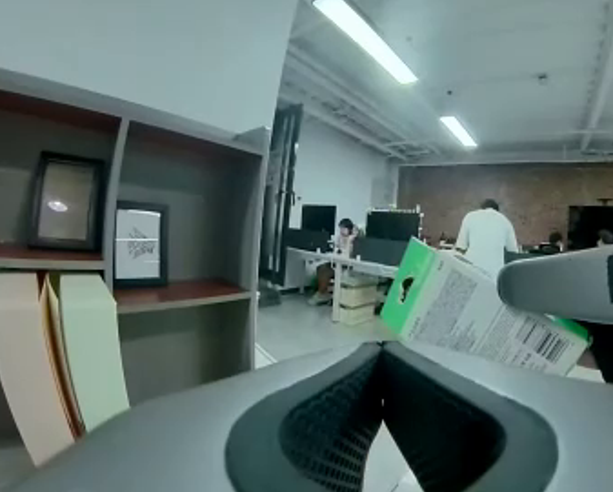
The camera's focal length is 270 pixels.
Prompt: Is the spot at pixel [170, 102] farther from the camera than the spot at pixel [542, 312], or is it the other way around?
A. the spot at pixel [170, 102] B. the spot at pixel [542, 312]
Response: A

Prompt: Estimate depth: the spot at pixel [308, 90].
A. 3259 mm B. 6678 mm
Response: A

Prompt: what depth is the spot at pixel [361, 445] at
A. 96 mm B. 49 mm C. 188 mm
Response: A

